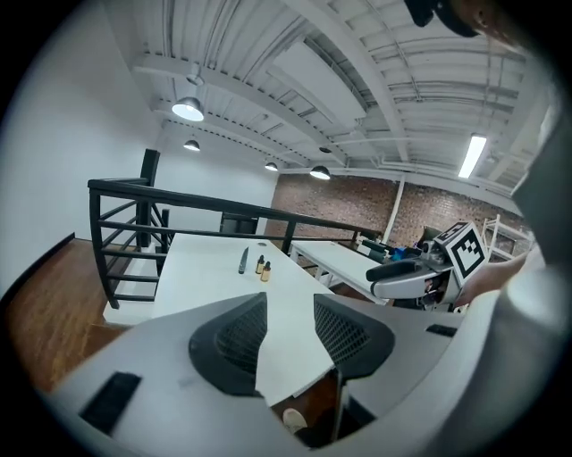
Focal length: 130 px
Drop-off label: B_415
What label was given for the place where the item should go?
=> The item should go to the place labelled B_415.
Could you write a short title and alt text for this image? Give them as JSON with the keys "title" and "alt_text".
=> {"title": "Gripper Over a White Table", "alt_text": "Fisheye view past two dark gripper fingers toward a white table with a few small items, beside a black railing in a room with a brick wall."}
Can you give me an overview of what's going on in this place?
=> A gripper with two dark fingers is pointed at a white table holding a few small items, with a black railing behind it. On the right, another device carries a black-and-white square marker, and a hand or arm is partly visible near it. The room has a white ceiling with exposed beams, hanging lamps and a brick wall in the background.
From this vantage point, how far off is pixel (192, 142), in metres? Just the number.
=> 3.186
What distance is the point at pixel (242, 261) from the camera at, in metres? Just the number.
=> 0.494
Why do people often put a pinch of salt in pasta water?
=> To season the pasta
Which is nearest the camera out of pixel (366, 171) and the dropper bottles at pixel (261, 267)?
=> dropper bottles at pixel (261, 267)
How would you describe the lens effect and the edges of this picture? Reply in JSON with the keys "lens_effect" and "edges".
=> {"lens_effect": "wide-angle fisheye distortion", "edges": "dark, blacked-out corners"}
